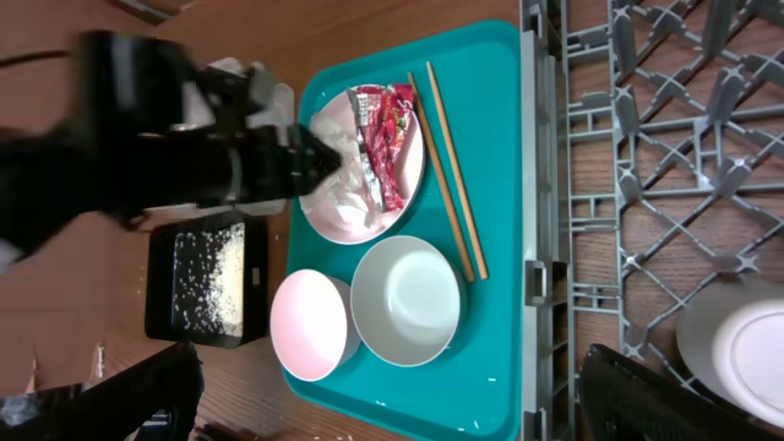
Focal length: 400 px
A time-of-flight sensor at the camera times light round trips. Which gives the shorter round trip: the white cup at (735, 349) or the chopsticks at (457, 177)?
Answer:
the white cup
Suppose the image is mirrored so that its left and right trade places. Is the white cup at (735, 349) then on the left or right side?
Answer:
left
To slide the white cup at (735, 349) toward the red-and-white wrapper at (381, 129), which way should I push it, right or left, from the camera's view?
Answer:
left
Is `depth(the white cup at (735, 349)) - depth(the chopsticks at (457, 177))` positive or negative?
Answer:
negative
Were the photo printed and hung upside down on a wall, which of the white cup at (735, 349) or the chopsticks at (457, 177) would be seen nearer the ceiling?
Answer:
the white cup
